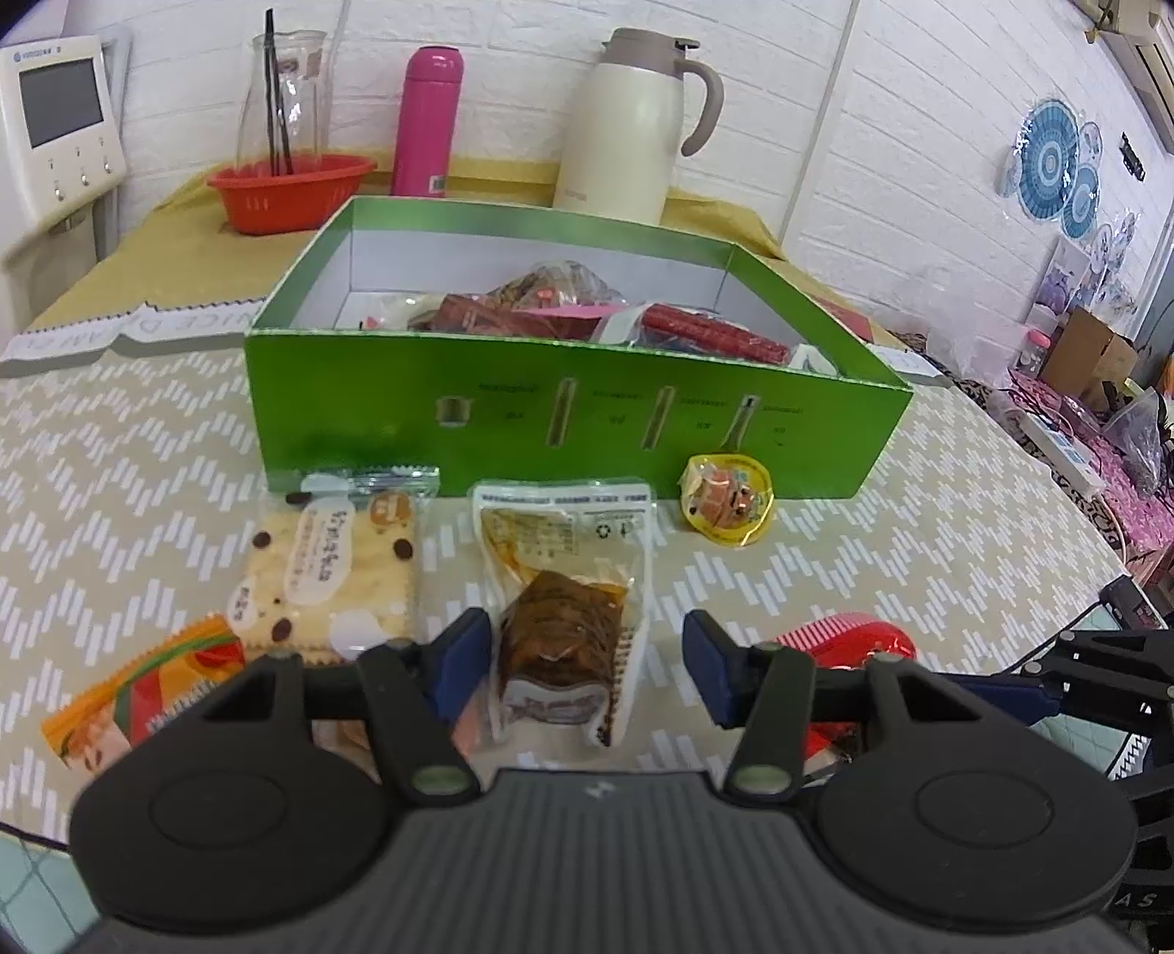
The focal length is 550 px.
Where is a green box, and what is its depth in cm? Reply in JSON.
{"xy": [336, 395], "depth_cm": 16.3}
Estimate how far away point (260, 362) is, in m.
0.146
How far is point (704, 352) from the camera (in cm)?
25.9
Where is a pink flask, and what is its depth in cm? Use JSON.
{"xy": [434, 78], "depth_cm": 42.2}
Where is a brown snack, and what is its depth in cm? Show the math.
Location: (560, 634)
Edges: (503, 626), (620, 634)
Size in the image = √((620 − 503)² + (634 − 626)²) = 117 px
Real size ≈ 3.0 cm
Depth = focal length × real size ÷ size in the image = 550 × 3.0 ÷ 117 = 14.1 cm
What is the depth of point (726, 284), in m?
0.385
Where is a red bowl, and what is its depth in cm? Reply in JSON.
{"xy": [266, 203], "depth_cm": 38.0}
